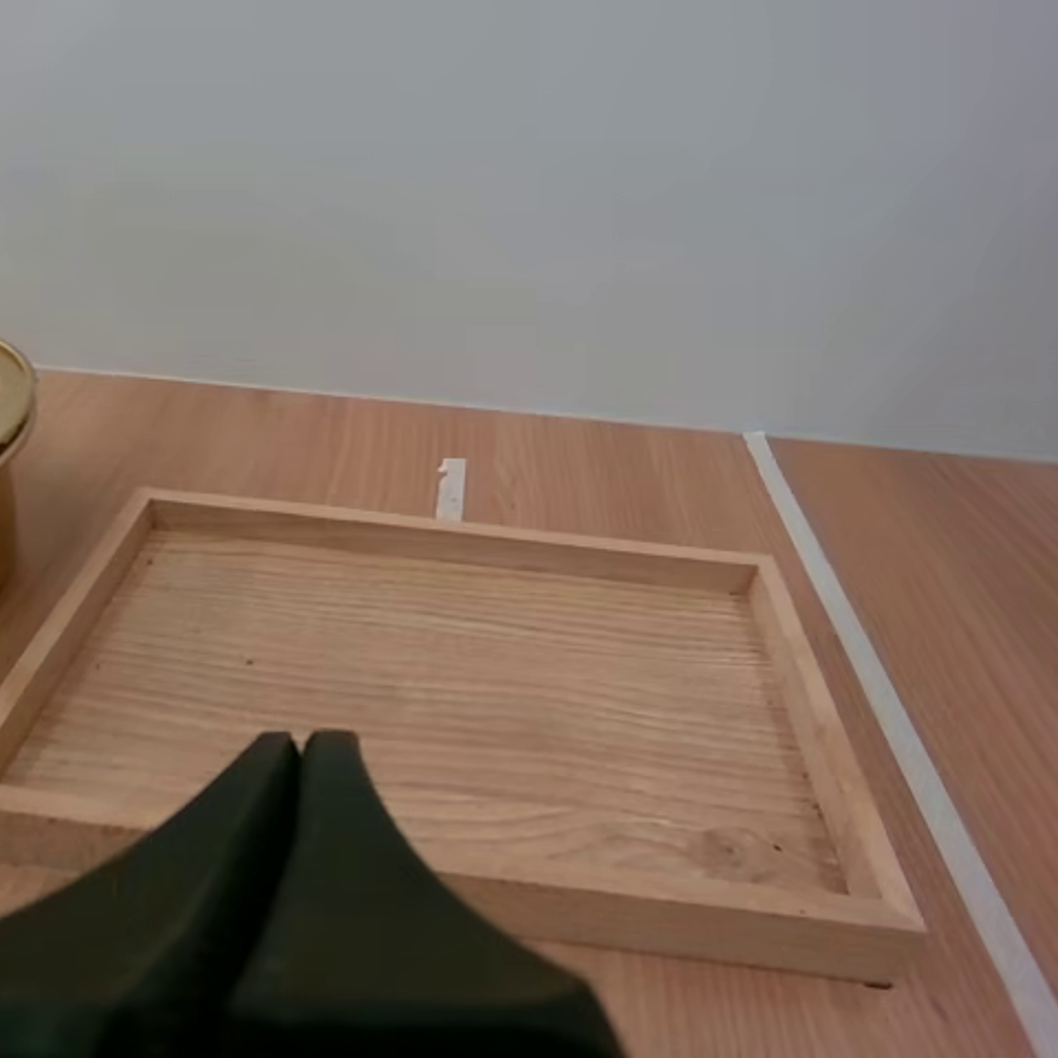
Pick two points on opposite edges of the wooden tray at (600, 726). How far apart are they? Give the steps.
True size ≈ 25.8 cm
Edge pixels: (15, 668), (861, 774)
Size in the image = √((861 - 15)² + (774 - 668)²) = 853 px
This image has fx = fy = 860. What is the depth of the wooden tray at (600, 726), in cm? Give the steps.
Distance from the camera = focal length × true size / size in the image = 860 × 25.8 / 853 = 26.0 cm
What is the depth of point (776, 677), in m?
0.299
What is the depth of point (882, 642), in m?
0.333
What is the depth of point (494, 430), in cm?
45.9
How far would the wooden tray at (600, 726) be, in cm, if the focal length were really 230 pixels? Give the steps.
Distance from the camera = focal length × true size / size in the image = 230 × 25.8 / 853 = 7.0 cm
